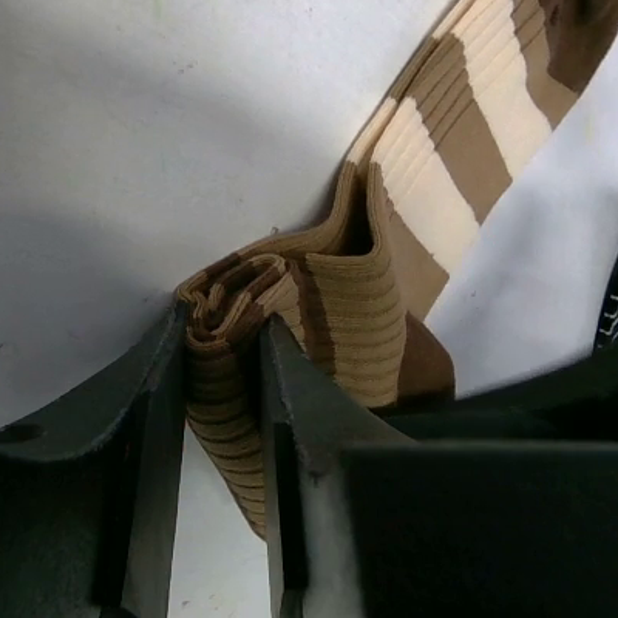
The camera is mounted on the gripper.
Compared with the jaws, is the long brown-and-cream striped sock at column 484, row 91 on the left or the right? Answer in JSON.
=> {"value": "right"}
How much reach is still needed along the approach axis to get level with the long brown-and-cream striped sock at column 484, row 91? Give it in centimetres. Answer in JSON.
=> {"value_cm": 8.9}
